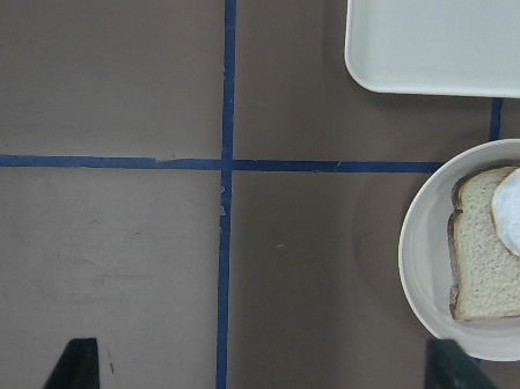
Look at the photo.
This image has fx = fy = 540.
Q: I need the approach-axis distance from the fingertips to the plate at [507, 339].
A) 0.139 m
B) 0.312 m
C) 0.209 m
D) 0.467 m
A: B
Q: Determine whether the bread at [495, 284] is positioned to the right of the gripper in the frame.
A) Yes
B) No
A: A
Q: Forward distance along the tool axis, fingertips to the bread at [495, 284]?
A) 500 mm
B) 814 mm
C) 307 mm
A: C
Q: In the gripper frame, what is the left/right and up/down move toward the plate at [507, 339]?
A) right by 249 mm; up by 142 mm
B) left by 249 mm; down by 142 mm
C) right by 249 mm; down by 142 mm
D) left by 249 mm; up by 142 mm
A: C
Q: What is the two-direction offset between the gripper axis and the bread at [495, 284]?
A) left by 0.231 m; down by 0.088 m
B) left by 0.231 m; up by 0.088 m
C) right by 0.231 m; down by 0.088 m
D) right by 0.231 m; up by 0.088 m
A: C
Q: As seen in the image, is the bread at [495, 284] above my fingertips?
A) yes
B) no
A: A
